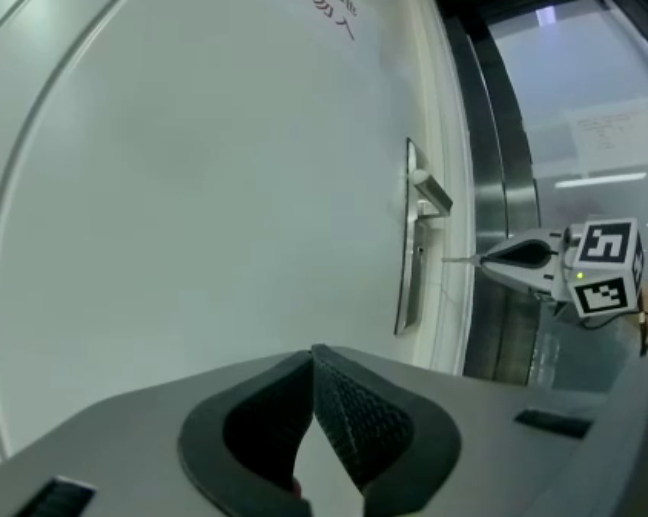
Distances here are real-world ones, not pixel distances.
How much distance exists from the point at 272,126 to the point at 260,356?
0.21m

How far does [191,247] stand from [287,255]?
0.09 metres

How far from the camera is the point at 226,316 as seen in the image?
0.17 m

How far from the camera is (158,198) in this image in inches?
5.20

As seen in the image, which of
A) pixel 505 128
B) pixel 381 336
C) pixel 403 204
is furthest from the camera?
pixel 505 128

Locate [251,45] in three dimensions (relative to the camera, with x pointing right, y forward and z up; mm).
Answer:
(-70, 167, 210)

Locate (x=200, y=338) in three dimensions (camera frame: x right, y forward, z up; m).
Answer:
(-0.091, 0.156, -0.061)

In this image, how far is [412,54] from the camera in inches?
17.35

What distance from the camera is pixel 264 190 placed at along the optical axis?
19.1cm

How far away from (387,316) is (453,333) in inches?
7.53

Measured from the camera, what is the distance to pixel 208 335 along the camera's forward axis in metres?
0.16

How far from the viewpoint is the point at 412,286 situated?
0.36 metres

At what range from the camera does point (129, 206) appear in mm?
119

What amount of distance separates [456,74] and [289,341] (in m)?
1.12

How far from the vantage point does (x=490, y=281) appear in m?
0.59

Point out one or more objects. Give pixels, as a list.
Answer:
- key (469, 261)

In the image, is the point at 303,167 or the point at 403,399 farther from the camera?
the point at 303,167

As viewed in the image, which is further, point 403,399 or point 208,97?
point 208,97
